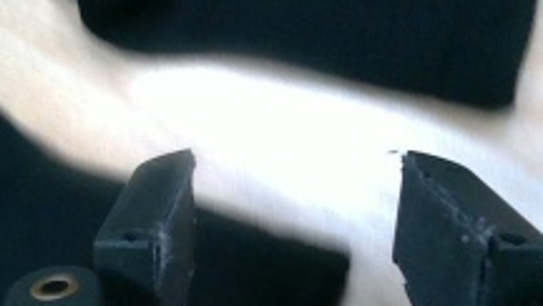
Of point (41, 23) and point (355, 41), the lower depth value goes to point (355, 41).
The depth at point (43, 262) is 13.8 cm.
The distance between the camera and point (8, 38) comes out to 19.0 cm.
